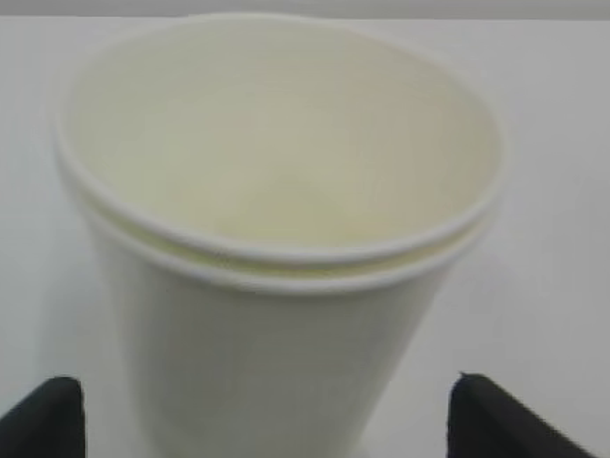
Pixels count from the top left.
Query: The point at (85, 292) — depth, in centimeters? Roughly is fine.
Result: 19 centimeters
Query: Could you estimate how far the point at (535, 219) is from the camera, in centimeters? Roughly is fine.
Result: 25 centimeters
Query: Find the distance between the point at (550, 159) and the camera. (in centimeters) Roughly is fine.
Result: 28 centimeters
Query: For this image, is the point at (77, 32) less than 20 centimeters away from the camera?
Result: No
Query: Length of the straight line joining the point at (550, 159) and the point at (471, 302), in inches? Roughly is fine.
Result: 4 inches
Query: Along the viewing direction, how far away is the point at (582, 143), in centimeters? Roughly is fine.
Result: 29 centimeters
